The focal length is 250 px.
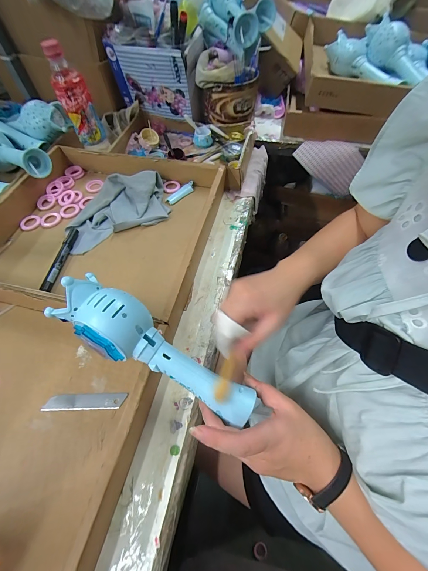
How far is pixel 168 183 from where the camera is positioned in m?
0.538

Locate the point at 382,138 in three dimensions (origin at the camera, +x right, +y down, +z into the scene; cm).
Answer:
(13.6, -11.9, 20.4)

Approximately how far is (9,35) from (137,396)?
31.92 inches

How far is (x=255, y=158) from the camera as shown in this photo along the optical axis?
57.8 cm

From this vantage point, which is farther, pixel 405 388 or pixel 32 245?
pixel 32 245

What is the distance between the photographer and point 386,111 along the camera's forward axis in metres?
0.568

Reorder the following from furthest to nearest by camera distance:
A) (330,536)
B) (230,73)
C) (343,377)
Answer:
(230,73), (330,536), (343,377)

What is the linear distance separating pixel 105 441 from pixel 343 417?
25.9cm

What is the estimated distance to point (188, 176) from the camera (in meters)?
0.522

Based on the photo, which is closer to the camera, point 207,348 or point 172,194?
point 207,348

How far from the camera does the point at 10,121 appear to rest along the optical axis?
56.8cm

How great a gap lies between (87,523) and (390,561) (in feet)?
0.863

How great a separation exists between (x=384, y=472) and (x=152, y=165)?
577mm

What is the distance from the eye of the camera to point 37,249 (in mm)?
447

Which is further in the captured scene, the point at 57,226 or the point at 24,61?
the point at 24,61

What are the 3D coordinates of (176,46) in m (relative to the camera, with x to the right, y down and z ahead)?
(-0.072, -0.460, 0.485)

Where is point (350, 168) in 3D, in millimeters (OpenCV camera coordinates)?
(354, -302, 651)

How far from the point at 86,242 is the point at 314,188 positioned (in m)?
0.709

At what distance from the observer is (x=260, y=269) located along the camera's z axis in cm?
103.2

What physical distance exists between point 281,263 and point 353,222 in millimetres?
133

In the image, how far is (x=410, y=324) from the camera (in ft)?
0.659

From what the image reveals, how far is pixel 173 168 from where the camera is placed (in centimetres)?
51.8

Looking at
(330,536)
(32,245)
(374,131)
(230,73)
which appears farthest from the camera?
(374,131)
